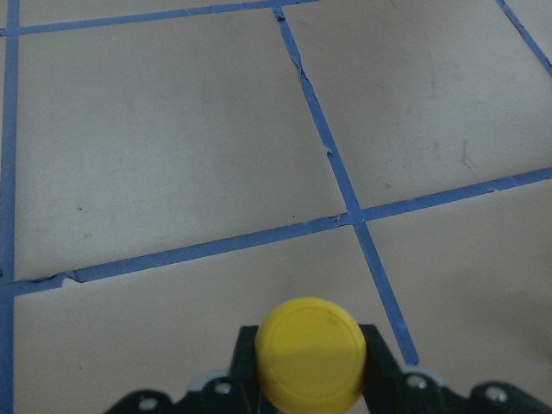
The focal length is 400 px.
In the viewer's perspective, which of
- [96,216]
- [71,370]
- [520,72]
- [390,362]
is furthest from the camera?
[520,72]

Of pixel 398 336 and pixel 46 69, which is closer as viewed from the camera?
pixel 398 336

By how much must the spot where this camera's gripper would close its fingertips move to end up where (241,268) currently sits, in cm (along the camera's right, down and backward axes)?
(-3.6, -1.5, -11.6)

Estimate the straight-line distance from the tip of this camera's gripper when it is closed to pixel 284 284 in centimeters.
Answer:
11.3

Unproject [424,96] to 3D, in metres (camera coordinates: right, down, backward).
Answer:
(0.132, -0.099, -0.359)

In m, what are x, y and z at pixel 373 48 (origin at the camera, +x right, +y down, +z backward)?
(0.091, -0.151, -0.382)

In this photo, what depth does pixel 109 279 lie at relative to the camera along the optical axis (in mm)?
266

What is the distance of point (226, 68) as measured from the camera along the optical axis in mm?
356

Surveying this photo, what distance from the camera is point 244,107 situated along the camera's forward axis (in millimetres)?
339

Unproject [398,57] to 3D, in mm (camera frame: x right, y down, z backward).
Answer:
(114, -141, -379)

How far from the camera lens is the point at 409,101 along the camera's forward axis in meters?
0.35

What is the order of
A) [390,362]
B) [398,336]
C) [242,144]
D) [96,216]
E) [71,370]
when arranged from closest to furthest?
[390,362], [71,370], [398,336], [96,216], [242,144]

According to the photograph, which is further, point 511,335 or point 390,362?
point 511,335

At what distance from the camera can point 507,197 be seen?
318mm

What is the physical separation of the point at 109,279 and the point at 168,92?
0.16 meters

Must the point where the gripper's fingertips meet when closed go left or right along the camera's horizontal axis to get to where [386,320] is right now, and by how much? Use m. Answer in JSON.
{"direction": "right", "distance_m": 0.061}

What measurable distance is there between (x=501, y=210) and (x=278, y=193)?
17.5 cm

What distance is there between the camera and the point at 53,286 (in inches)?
10.27

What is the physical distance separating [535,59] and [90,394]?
1.546ft

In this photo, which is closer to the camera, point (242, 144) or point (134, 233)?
point (134, 233)

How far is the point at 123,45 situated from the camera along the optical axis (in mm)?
359

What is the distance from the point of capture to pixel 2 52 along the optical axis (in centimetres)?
34.6

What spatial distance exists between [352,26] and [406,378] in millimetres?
360

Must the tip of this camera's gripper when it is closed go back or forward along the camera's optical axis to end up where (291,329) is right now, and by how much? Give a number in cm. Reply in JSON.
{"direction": "back", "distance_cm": 2.2}

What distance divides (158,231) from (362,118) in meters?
0.19

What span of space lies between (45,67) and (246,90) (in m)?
0.17

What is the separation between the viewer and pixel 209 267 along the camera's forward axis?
0.900 ft
